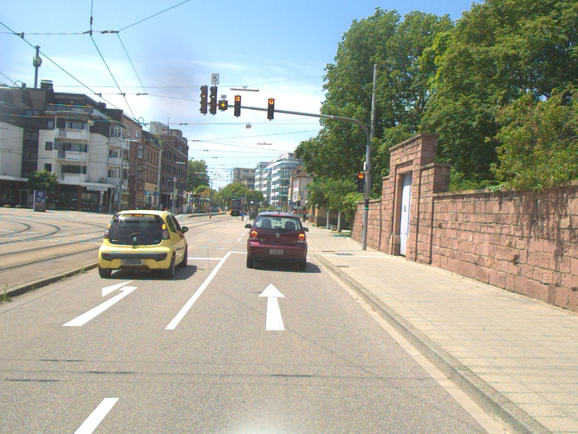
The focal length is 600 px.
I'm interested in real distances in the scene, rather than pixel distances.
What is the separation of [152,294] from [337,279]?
16.5 feet

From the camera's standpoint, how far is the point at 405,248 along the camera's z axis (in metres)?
21.5

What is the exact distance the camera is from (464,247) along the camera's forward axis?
14664 mm

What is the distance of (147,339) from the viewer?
7056 millimetres

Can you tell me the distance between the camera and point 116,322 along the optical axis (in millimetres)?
8157

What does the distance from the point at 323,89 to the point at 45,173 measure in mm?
47528

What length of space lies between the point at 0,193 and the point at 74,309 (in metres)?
73.0

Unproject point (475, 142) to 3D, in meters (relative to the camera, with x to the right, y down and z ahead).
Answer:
(8.07, -3.09, 25.97)

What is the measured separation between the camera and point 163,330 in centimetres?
764

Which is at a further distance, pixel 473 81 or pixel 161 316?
pixel 473 81

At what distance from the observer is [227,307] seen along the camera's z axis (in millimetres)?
9632

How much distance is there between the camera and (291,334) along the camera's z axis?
294 inches

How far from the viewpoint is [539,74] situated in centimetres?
2291

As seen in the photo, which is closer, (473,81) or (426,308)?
(426,308)

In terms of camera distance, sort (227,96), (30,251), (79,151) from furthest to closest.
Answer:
(79,151), (227,96), (30,251)

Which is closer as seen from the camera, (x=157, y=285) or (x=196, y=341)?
(x=196, y=341)

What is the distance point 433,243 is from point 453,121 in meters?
8.52

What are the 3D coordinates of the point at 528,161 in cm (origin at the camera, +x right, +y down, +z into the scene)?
(413, -91, 1033)

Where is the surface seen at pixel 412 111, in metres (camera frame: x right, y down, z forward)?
(7.22, -5.86, 34.88)

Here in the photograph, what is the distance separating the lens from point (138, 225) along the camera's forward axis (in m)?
13.2

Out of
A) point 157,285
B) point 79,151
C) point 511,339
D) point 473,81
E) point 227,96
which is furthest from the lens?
point 79,151

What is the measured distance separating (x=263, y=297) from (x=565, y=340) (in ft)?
16.8

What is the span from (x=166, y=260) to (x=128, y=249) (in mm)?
840
